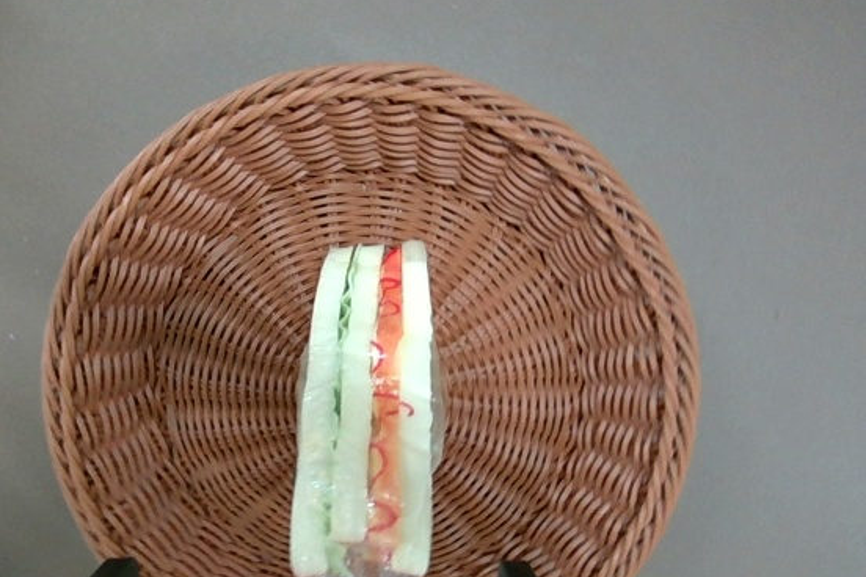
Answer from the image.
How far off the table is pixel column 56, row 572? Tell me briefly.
It's 0 millimetres up.
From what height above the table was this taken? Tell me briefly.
It's 319 millimetres up.
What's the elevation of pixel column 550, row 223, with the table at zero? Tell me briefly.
Its height is 31 millimetres.
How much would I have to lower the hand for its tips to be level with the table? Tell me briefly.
The drop is 168 millimetres.
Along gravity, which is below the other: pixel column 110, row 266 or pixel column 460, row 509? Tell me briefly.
Pixel column 460, row 509 is lower.
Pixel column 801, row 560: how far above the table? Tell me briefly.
It's 0 millimetres up.
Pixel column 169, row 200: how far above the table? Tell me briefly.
Its height is 44 millimetres.
